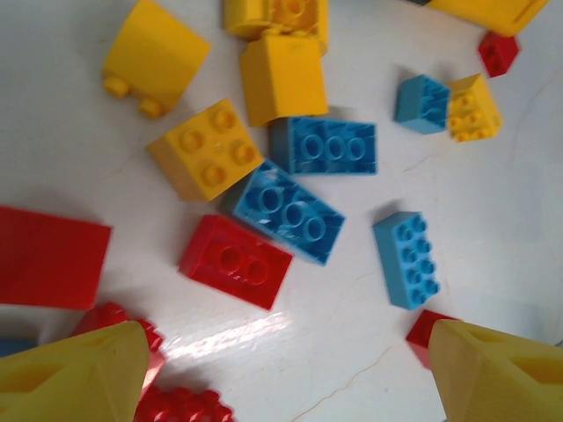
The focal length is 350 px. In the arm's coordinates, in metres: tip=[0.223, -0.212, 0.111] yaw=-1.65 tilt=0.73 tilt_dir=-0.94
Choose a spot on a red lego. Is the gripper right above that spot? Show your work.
Red lego: at (51, 255)
Going straight down, the gripper lands at: (179, 282)
Error right in the image ≈ -0.054 m
Error up in the image ≈ 0.021 m
Image right, in the arm's axes = (cos(yaw), sin(yaw)) = (cos(-1.65), sin(-1.65)) = (-0.079, -0.997)
Image up, in the arm's axes = (-sin(yaw), cos(yaw)) = (0.997, -0.079)
Move = error right * image right + error up * image up = -0.054 * (-0.079, -0.997) + 0.021 * (0.997, -0.079) = (0.025, 0.052) m
Target = tip + move = (0.223, -0.212) + (0.025, 0.052) = (0.248, -0.160) m
Length of the move = sqrt(0.025^2 + 0.052^2) = 0.058 m
Lined up (within 0.02 m)? 0.058 >= 0.02, so no
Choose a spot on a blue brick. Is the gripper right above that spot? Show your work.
Blue brick: at (310, 145)
Going straight down, the gripper lands at: (179, 282)
Error right in the image ≈ 0.066 m
Error up in the image ≈ 0.071 m
Image right, in the arm's axes = (cos(yaw), sin(yaw)) = (cos(-1.65), sin(-1.65)) = (-0.079, -0.997)
Image up, in the arm's axes = (-sin(yaw), cos(yaw)) = (0.997, -0.079)
Move = error right * image right + error up * image up = 0.066 * (-0.079, -0.997) + 0.071 * (0.997, -0.079) = (0.066, -0.071) m
Target = tip + move = (0.223, -0.212) + (0.066, -0.071) = (0.289, -0.283) m
Length of the move = sqrt(0.066^2 + (-0.071)^2) = 0.097 m
Lined up (within 0.02 m)? 0.097 >= 0.02, so no
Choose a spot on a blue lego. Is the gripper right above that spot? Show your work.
Blue lego: at (403, 245)
Going straight down, the gripper lands at: (179, 282)
Error right in the image ≈ 0.145 m
Error up in the image ≈ 0.010 m
Image right, in the arm's axes = (cos(yaw), sin(yaw)) = (cos(-1.65), sin(-1.65)) = (-0.079, -0.997)
Image up, in the arm's axes = (-sin(yaw), cos(yaw)) = (0.997, -0.079)
Move = error right * image right + error up * image up = 0.145 * (-0.079, -0.997) + 0.010 * (0.997, -0.079) = (-0.001, -0.145) m
Target = tip + move = (0.223, -0.212) + (-0.001, -0.145) = (0.222, -0.357) m
Length of the move = sqrt((-0.001)^2 + (-0.145)^2) = 0.145 m
Lined up (within 0.02 m)? 0.145 >= 0.02, so no
